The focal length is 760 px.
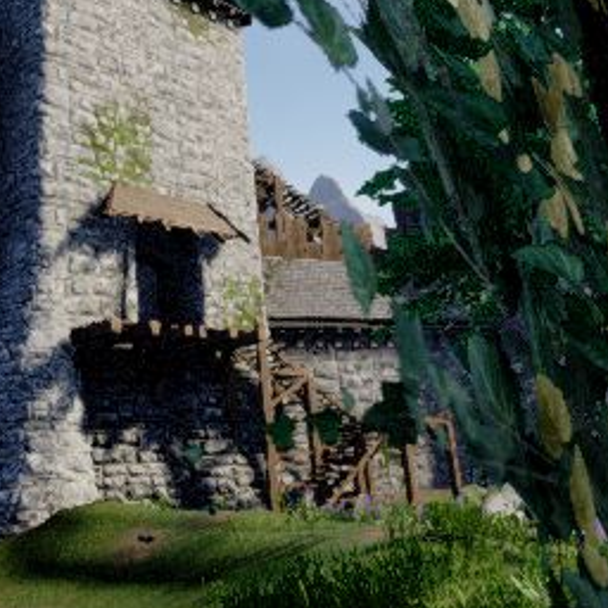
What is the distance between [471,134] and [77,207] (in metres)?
23.9

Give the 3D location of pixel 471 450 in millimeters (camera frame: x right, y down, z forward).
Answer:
(162, 137, 793)

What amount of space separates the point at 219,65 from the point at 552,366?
30713mm

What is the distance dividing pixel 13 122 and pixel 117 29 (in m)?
5.29

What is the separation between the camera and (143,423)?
24.5m

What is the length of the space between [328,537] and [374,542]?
2281mm

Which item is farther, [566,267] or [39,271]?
[39,271]

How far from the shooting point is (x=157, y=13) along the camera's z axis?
27679 mm

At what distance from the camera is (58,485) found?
20834 millimetres

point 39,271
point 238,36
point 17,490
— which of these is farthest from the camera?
point 238,36

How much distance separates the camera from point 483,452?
817mm

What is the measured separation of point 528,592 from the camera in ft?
17.6

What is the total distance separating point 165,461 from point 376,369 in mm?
13354

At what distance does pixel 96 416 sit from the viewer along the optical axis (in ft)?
76.1

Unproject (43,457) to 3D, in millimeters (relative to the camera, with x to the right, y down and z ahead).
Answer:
(-6979, 3930, 20849)

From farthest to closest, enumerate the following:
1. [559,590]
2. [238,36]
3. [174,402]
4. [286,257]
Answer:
[286,257], [238,36], [174,402], [559,590]

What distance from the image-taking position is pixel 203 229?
87.8 ft

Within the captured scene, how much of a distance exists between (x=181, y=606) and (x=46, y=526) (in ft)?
24.6

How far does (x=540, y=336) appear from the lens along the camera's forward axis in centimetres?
103

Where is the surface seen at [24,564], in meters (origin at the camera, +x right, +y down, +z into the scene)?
(-6.54, 5.88, 18.59)

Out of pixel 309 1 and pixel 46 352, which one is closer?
pixel 309 1

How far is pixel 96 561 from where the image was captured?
57.4 feet
